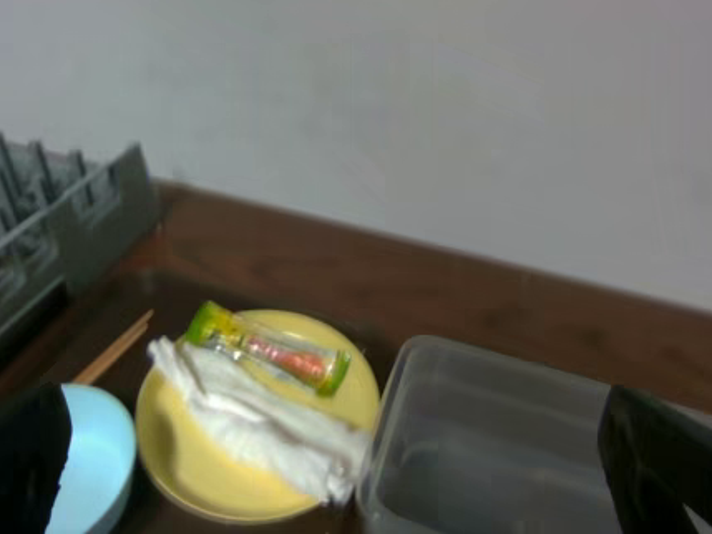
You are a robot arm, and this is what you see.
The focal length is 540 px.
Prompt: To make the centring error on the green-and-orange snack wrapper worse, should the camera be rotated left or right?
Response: right

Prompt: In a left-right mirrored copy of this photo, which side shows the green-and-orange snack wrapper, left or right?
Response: right

